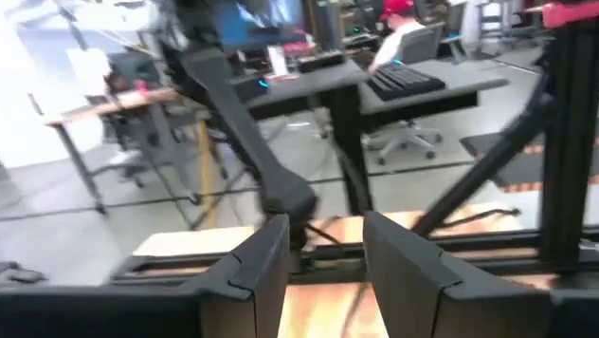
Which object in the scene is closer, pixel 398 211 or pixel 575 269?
pixel 575 269

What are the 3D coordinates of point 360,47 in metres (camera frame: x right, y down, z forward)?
(0.600, -1.189, 3.022)

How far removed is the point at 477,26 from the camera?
195.37 inches

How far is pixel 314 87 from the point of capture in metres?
0.778

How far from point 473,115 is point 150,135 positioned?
3442mm

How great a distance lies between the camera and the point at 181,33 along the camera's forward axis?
43.5cm

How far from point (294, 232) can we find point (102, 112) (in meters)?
2.736

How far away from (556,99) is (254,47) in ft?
2.295

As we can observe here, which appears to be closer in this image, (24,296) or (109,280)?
(24,296)

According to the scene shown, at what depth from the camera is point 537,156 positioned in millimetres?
2135

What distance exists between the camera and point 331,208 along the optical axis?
82.86 inches

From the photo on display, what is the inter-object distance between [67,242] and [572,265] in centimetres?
330.4

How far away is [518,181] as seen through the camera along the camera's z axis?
1.909 metres

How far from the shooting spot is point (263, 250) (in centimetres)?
7.4

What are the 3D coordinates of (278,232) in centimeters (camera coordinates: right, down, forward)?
(-0.6, 1.7, 8.5)

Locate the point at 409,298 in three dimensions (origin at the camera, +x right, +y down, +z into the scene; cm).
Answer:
(2.7, 3.2, 7.4)

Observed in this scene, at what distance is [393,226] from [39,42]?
6095 millimetres

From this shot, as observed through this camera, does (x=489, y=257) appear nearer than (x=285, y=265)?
No

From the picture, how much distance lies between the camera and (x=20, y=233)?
3.047 metres

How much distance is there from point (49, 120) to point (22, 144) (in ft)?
9.734

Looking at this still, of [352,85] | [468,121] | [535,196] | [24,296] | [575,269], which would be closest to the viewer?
[24,296]

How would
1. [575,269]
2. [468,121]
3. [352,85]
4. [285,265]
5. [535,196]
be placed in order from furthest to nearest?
[468,121]
[535,196]
[352,85]
[575,269]
[285,265]

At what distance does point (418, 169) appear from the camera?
2389mm
